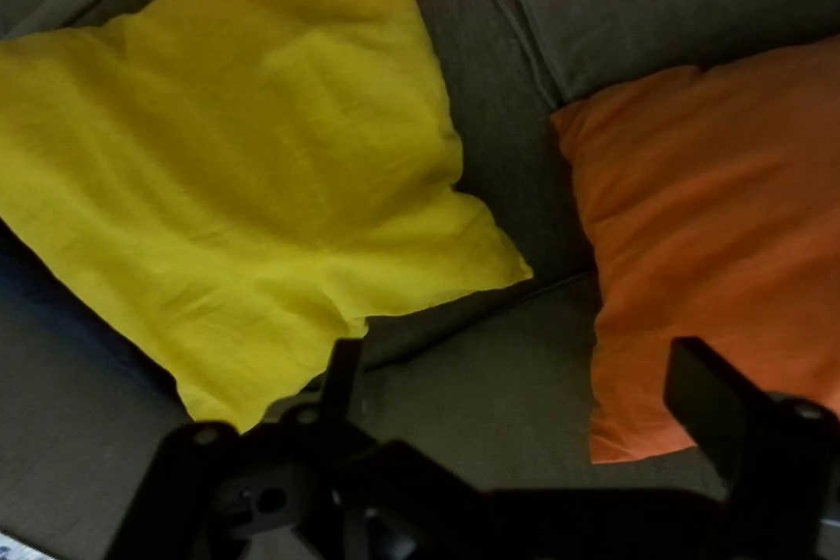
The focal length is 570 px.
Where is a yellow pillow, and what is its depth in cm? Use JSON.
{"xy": [245, 186], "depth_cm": 46.3}
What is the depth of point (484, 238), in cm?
56.1
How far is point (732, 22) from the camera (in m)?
0.554
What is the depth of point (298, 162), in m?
0.467
